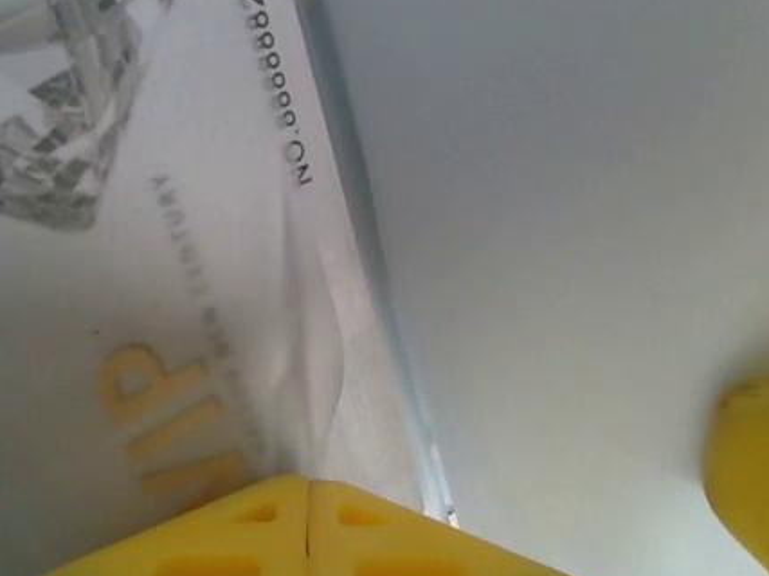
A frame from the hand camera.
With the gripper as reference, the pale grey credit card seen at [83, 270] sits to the left.
